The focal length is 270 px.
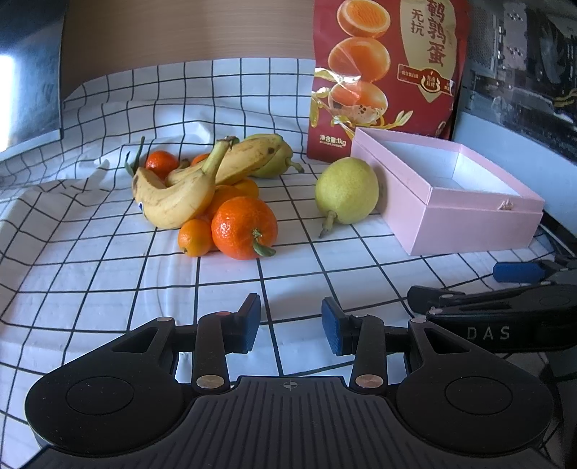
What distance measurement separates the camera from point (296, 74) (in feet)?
1.280

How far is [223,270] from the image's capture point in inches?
7.86

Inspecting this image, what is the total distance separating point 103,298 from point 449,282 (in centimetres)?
27.5

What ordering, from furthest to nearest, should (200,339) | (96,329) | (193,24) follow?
(193,24)
(96,329)
(200,339)

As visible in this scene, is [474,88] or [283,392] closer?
[283,392]

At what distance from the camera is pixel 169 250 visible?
8.48 inches

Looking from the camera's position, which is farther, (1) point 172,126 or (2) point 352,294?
(1) point 172,126

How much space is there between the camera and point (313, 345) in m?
0.151

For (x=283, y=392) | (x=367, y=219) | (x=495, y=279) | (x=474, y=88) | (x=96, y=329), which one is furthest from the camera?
(x=474, y=88)

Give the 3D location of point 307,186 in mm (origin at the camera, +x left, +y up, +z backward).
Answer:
(-23, 64, -326)

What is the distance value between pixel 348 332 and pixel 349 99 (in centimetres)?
34.1

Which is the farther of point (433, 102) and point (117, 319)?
point (433, 102)

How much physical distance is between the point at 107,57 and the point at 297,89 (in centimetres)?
34.2

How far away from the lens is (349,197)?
0.229 metres

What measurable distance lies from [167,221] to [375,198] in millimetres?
185

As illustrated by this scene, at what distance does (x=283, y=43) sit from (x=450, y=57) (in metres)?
0.274

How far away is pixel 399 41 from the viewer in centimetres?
28.5

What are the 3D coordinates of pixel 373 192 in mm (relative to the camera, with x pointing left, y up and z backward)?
(-77, 42, -235)

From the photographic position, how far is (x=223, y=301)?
0.578 ft

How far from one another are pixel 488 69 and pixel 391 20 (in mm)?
265

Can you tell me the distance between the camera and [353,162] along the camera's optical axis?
0.231m

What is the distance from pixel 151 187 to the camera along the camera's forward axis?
9.14 inches

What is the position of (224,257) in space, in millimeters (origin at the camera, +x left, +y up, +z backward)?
(51, -15, -212)
